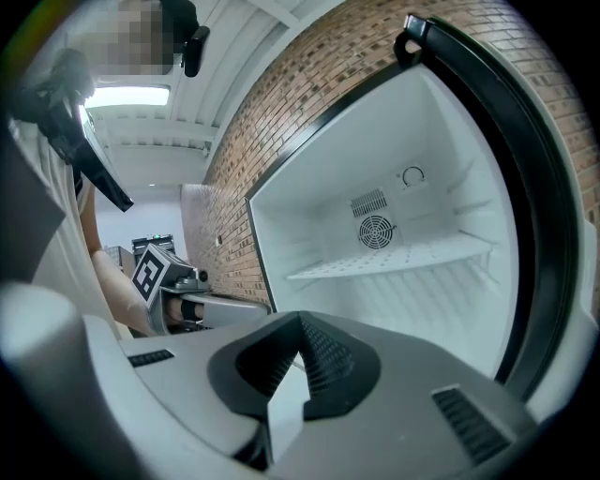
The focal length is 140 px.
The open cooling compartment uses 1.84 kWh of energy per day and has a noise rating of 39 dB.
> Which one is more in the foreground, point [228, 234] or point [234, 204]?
point [234, 204]
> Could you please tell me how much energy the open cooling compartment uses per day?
It uses 1.84 kWh of energy per day.
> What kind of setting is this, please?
Indoors, beside a brick wall
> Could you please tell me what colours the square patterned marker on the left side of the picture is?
The square patterned marker is black and white.
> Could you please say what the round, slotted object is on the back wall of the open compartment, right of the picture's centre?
It is a round fan grille.
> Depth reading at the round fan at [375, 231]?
31.8 cm
